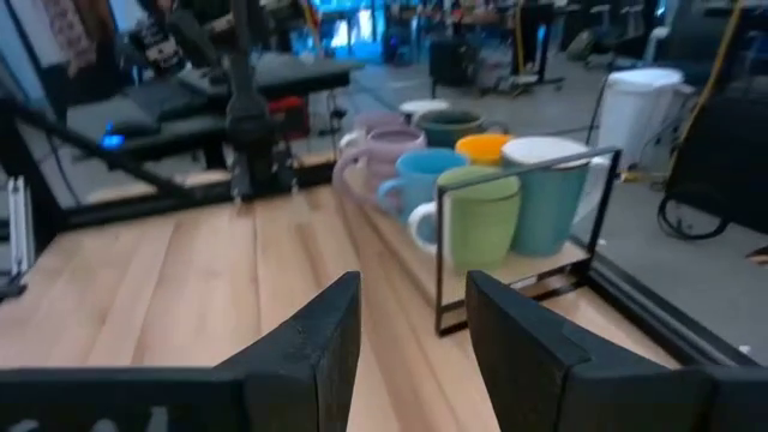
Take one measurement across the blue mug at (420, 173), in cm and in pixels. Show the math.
Physical span ≈ 11.1 cm
Endpoints: (385, 209), (445, 149)
Apparent span = sqrt((445 - 385)^2 + (209 - 149)^2) = 85 px
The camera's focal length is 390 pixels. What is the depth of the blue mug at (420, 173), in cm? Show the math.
Distance = focal length * physical span / apparent span = 390 * 11.1 / 85 = 50.9 cm
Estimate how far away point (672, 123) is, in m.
2.490
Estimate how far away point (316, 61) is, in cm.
122.6
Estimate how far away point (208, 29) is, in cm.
42.7
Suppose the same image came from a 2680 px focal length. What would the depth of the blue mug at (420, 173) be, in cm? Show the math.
Distance = focal length * physical span / apparent span = 2680 * 11.1 / 85 = 350.0 cm
